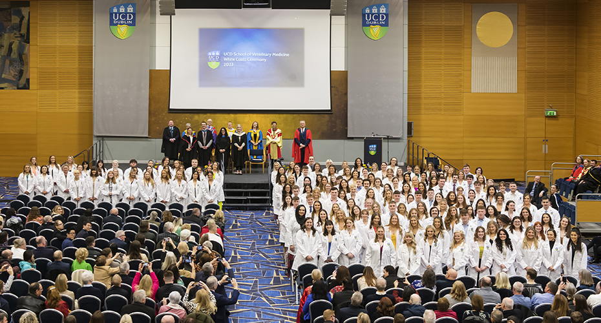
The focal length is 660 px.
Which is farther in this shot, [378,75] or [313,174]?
[378,75]

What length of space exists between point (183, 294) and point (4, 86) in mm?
15873

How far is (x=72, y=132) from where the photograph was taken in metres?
21.4

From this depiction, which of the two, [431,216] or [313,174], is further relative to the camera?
[313,174]

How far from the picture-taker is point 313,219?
11.1 metres

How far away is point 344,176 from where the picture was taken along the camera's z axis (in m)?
15.3

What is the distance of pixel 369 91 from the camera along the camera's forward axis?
20219mm

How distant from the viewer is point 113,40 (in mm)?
20062

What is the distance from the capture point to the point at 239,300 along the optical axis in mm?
10695

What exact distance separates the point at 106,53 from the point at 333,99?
7.02 meters

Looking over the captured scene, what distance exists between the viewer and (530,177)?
67.6 ft

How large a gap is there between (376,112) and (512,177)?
5.28 metres

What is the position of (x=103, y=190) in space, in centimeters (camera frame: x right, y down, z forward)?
(-447, 65, 1500)

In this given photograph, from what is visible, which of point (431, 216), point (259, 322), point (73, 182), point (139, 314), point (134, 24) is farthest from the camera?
point (134, 24)

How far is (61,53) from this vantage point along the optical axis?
69.5 feet

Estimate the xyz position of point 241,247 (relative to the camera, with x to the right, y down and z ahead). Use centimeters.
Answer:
(-121, 177, 1357)

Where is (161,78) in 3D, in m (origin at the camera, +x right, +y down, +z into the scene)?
(-4.24, -2.54, 20.28)

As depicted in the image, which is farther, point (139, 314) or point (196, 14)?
point (196, 14)

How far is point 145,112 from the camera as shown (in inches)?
794

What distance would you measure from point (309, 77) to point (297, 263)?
402 inches

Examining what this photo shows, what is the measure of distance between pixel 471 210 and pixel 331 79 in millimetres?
9081

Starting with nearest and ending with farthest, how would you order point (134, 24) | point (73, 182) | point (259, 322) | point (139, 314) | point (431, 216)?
point (139, 314), point (259, 322), point (431, 216), point (73, 182), point (134, 24)

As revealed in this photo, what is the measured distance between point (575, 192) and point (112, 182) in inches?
432
